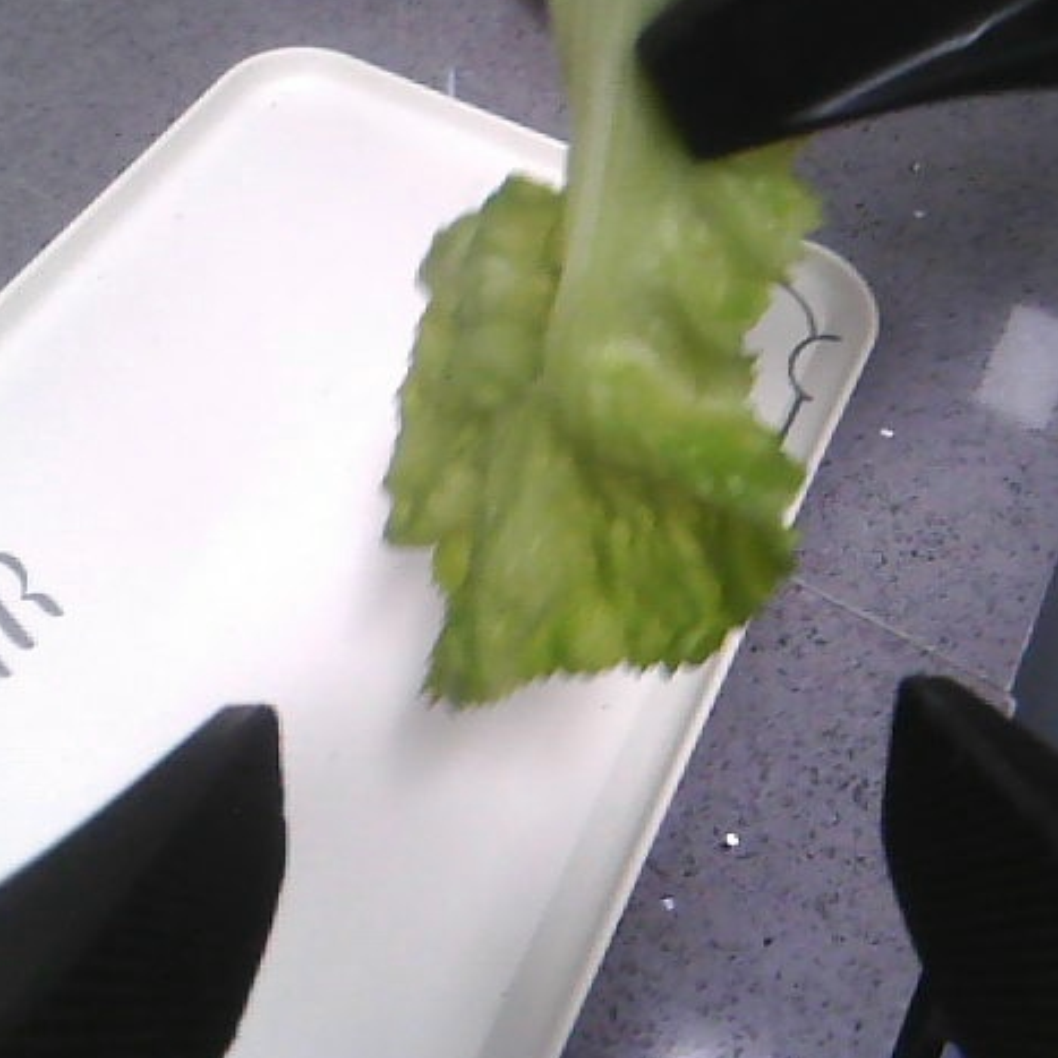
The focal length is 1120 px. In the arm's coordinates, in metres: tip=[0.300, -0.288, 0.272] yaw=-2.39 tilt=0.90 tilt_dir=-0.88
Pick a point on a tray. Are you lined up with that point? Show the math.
Tray: pixel (134, 463)
Going straight down, the gripper lands at: (500, 972)
Error right in the image ≈ -0.119 m
Error up in the image ≈ 0.148 m
Image right, in the arm's axes = (cos(yaw), sin(yaw)) = (cos(-2.39), sin(-2.39)) = (-0.731, -0.683)
Image up, in the arm's axes = (-sin(yaw), cos(yaw)) = (0.683, -0.731)
Move = error right × image right + error up × image up = -0.119 × (-0.731, -0.683) + 0.148 × (0.683, -0.731) = (0.188, -0.027) m
New position = tip + move = (0.300, -0.288) + (0.188, -0.027) = (0.488, -0.315) m
Length of the move = √(0.188² + (-0.027)²) = 0.190 m
Lined up (within 0.02 m)? 0.190 ≥ 0.02, so no
